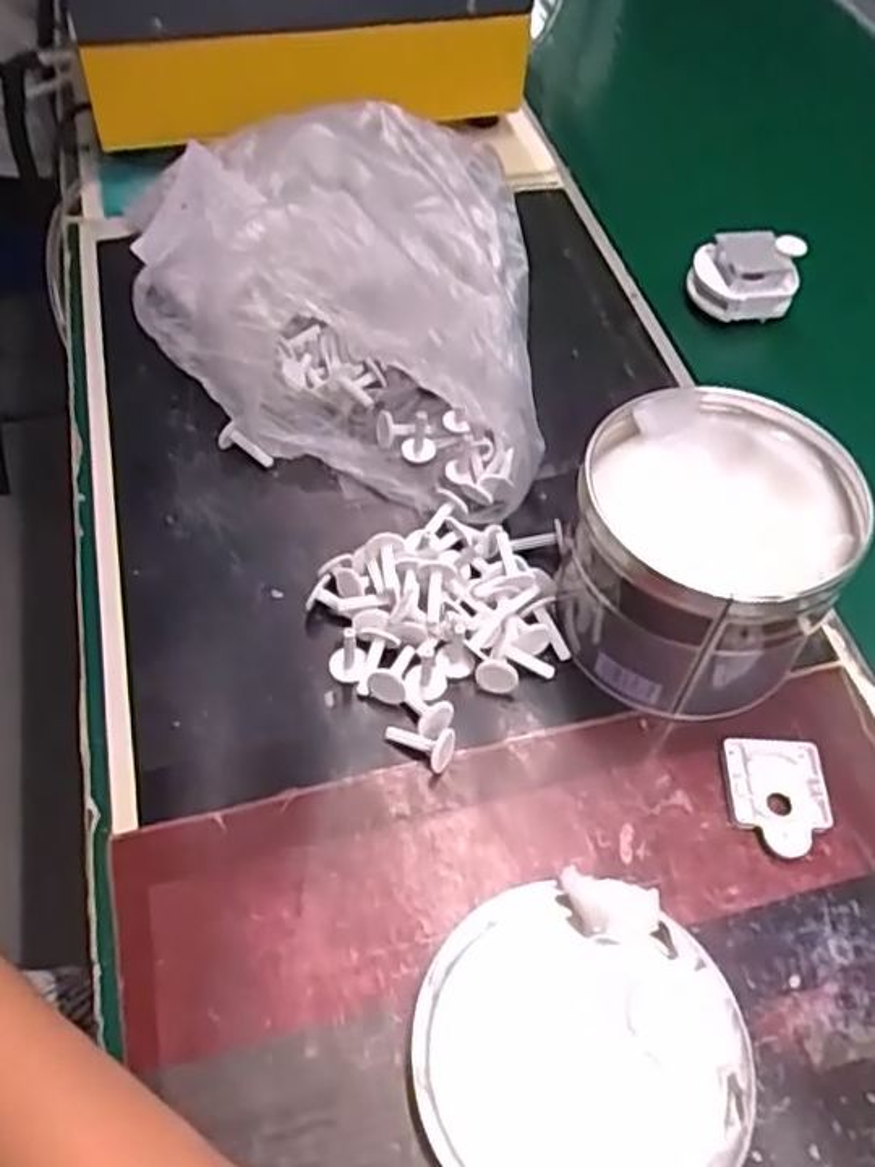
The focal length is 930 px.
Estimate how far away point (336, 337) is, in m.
0.50
